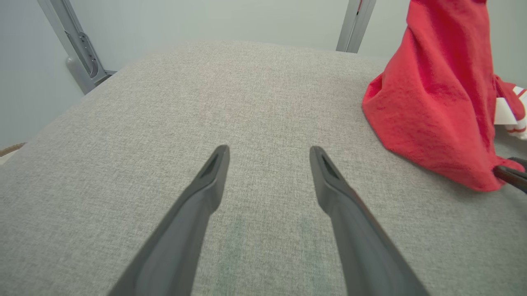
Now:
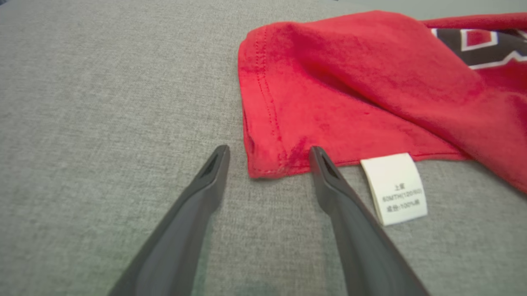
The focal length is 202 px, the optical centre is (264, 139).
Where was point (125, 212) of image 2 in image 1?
[246, 182]
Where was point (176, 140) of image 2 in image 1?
[265, 148]
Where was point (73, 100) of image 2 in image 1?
[206, 127]
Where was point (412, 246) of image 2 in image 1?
[404, 208]
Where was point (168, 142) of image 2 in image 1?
[261, 149]
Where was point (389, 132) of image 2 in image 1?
[390, 146]
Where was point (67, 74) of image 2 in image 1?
[197, 113]
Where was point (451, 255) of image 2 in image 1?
[430, 216]
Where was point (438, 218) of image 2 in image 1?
[422, 196]
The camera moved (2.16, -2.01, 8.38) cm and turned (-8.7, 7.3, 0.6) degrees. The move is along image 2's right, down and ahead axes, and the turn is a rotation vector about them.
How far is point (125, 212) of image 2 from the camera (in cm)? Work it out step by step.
Match in image 1: (246, 182)
Lens distortion: small
Without the rotation = (246, 182) rotated by (8.7, -7.3, -0.6) degrees = (221, 152)
Parallax in x = 221 - 125 = 96 px
Pixels from centre = 221 - 264 = -43 px
Depth = (focal length * move right - pixels from centre * move ahead) / parallax = (202 * 2.16 - (-43) * 8.38) / 96 = (436.32 - (-360.34)) / 96 = 796.66 / 96 = 8.3 cm
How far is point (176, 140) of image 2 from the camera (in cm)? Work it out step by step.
Match in image 1: (265, 148)
Lens distortion: small
Without the rotation = (265, 148) rotated by (8.7, -7.3, -0.6) degrees = (239, 117)
Parallax in x = 239 - 176 = 63 px
Pixels from centre = 239 - 264 = -25 px
Depth = (focal length * move right - pixels from centre * move ahead) / parallax = (202 * 2.16 - (-25) * 8.38) / 63 = (436.32 - (-209.5)) / 63 = 645.82 / 63 = 10.3 cm
